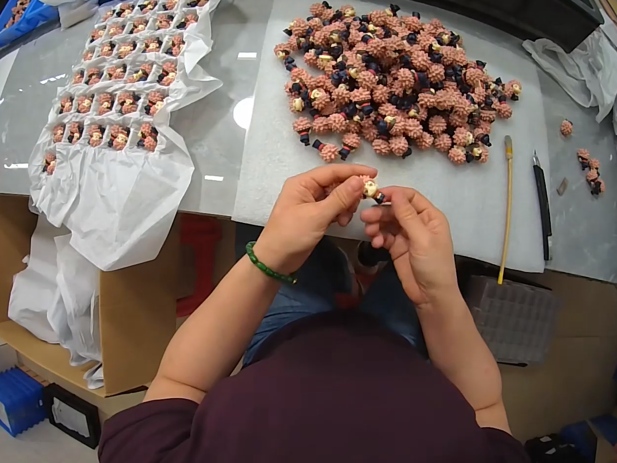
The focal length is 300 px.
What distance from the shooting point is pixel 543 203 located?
0.297 meters

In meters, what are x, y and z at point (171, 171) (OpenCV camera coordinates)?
(-0.157, -0.071, 0.318)

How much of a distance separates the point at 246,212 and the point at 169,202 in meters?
0.087

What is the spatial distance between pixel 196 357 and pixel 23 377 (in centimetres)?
187.6

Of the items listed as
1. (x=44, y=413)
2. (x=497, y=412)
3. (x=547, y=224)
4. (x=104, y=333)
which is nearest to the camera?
(x=497, y=412)

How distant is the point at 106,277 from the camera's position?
15.23 inches

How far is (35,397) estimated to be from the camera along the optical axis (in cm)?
95.5

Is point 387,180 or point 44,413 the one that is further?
point 44,413

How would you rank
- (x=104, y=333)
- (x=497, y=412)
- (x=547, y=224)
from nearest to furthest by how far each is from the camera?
(x=497, y=412) < (x=547, y=224) < (x=104, y=333)

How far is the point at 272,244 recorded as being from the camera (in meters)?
0.249

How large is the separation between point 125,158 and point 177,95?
3.87 inches

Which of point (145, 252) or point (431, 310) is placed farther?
point (145, 252)

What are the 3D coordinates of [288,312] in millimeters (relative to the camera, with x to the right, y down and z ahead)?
(-32, 134, 486)

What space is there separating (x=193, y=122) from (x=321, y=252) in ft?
1.258

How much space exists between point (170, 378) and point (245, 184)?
228 millimetres

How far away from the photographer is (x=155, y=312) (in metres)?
0.483

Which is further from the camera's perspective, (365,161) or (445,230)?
(365,161)

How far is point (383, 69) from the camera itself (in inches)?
11.31

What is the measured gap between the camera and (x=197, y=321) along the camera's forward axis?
0.893 ft

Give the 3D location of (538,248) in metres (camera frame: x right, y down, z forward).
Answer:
(0.294, 0.017, 0.301)

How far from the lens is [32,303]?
44.0 centimetres

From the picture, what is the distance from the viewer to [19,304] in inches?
16.52

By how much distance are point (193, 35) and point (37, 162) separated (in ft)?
1.023
